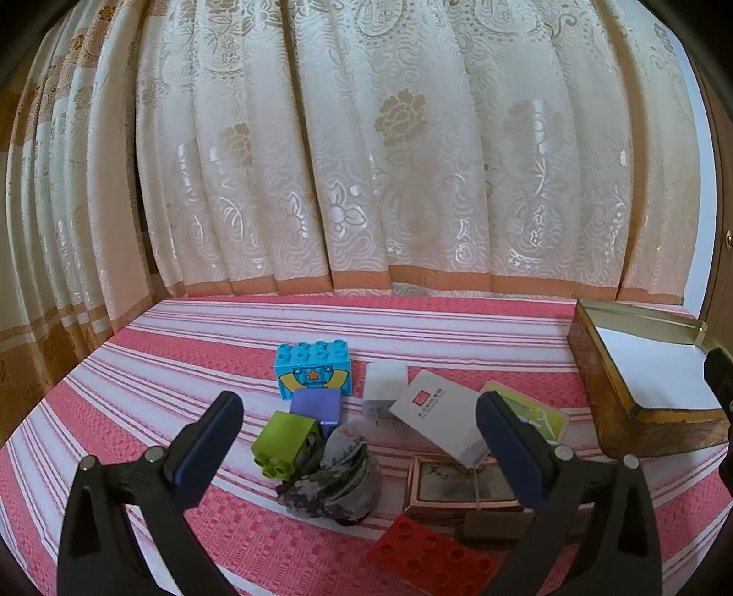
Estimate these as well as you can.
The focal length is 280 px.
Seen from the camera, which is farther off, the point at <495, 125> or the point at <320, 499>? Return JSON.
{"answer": "point at <495, 125>"}
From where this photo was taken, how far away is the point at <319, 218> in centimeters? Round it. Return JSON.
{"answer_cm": 39}
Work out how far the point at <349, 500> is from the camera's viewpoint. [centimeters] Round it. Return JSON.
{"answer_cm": 12}
